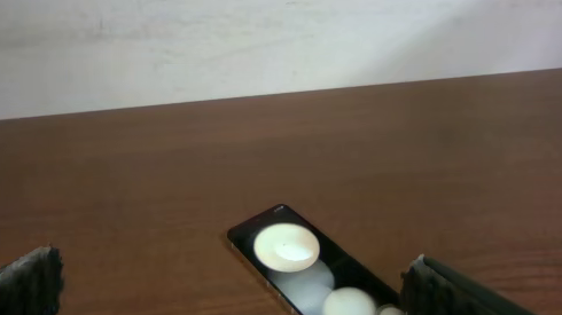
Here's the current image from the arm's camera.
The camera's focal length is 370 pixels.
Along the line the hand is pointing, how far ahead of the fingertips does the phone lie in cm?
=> 12.4
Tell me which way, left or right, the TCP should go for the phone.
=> right
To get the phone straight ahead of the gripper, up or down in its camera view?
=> down
